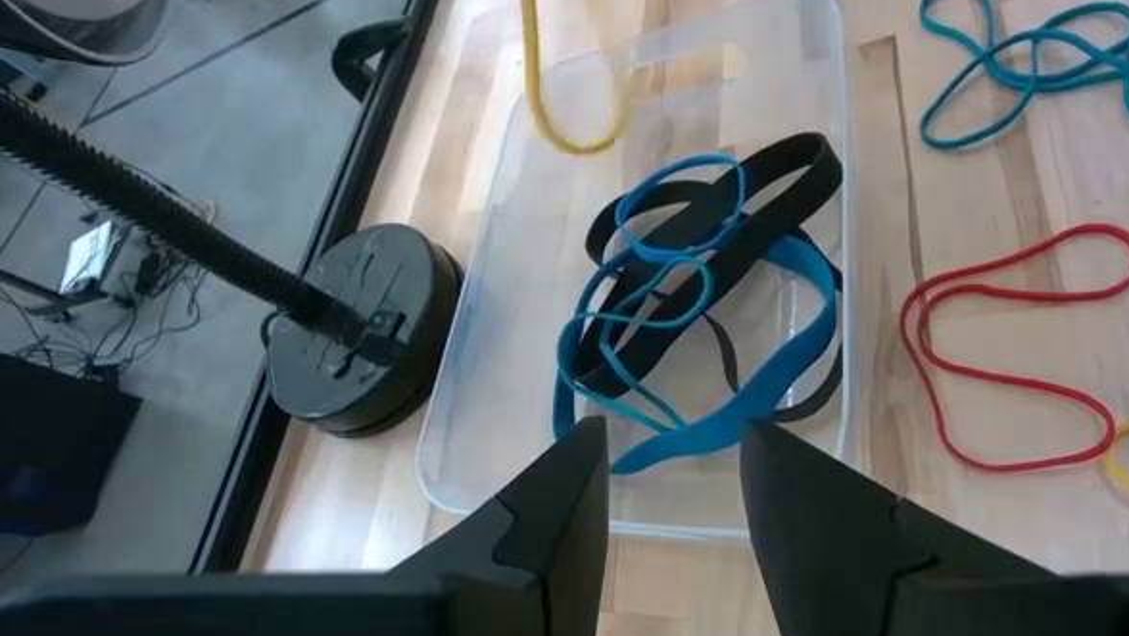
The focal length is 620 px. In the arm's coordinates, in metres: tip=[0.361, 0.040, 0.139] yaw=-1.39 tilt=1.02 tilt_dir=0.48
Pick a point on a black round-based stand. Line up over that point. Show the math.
Black round-based stand: at (348, 385)
Going straight down, the gripper lands at: (822, 595)
Error right in the image ≈ -0.216 m
Error up in the image ≈ 0.117 m
Image right, in the arm's axes = (cos(yaw), sin(yaw)) = (cos(-1.39), sin(-1.39)) = (0.180, -0.984)
Image up, in the arm's axes = (-sin(yaw), cos(yaw)) = (0.984, 0.180)
Move = error right · image right + error up · image up = -0.216 · (0.180, -0.984) + 0.117 · (0.984, 0.180) = (0.076, 0.234) m
Goal = tip + move = (0.361, 0.040) + (0.076, 0.234) = (0.437, 0.274) m
Distance to move = √(0.076² + 0.234²) = 0.246 m
Lined up already (within 0.02 m)? 0.246 ≥ 0.02, so no
